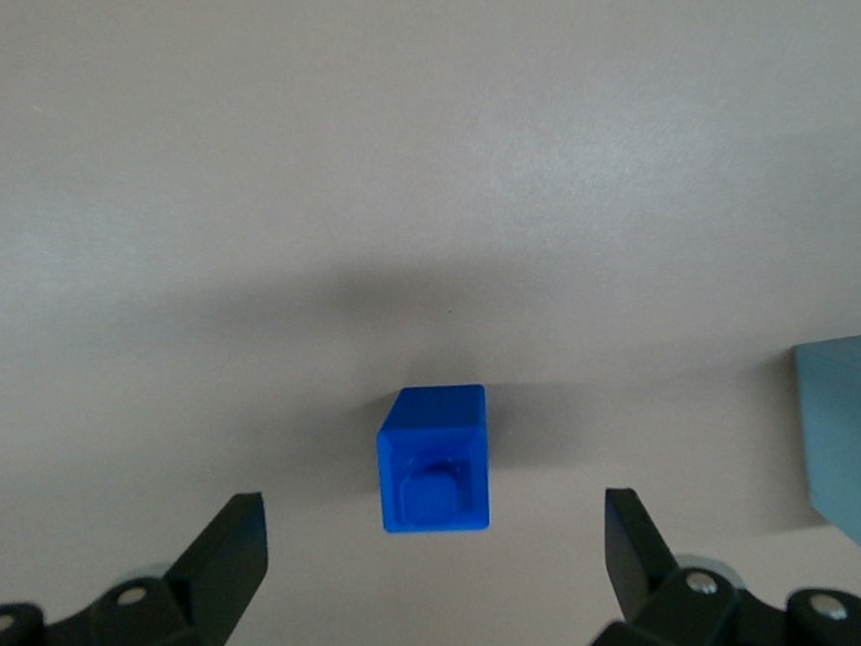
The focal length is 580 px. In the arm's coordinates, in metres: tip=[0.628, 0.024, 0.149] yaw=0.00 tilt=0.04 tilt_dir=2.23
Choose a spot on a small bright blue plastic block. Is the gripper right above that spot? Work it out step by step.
Small bright blue plastic block: pixel (431, 436)
Going straight down, the gripper lands at: (466, 360)
Error right in the image ~ -0.012 m
Error up in the image ~ -0.018 m
Image right, in the arm's axes = (cos(yaw), sin(yaw)) = (cos(0.00), sin(0.00)) = (1.000, 0.000)
Image up, in the arm's axes = (-sin(yaw), cos(yaw)) = (0.000, 1.000)
Move = error right * image right + error up * image up = -0.012 * (1.000, 0.000) + (-0.018) * (0.000, 1.000) = (-0.012, -0.018) m
Target = tip + move = (0.628, 0.024) + (-0.012, -0.018) = (0.616, 0.006) m
Length of the move = sqrt((-0.012)**2 + (-0.018)**2) = 0.022 m
Lined up (within 0.02 m)? 0.022 >= 0.02, so no
